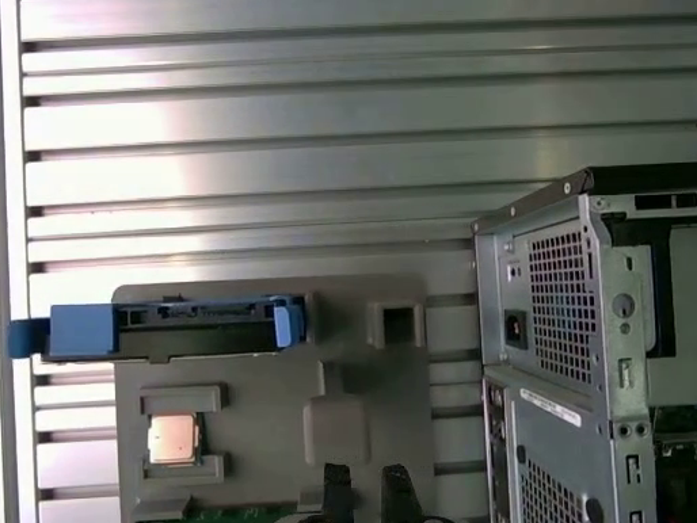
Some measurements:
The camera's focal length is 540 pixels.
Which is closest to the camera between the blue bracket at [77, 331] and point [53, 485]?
It looks like the blue bracket at [77, 331] is nearer.

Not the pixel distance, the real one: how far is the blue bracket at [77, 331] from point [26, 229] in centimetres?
About 20.5 cm apart.

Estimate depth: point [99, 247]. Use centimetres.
The camera is 37.4 cm from point [99, 247].

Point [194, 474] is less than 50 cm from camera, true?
Yes.

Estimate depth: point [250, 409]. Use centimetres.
Close to 36.4 cm.

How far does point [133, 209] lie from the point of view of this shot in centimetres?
The camera is 37.7 cm from point [133, 209].

